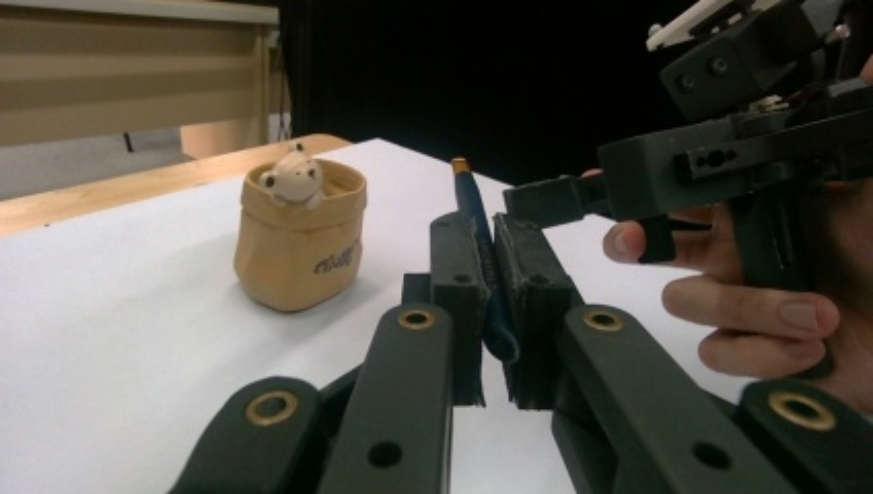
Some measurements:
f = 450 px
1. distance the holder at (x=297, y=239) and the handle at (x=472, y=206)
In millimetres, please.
161 mm
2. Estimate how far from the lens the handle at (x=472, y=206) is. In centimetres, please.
13.1 cm
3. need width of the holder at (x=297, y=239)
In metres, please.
0.073 m
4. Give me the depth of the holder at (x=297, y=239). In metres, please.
0.262 m
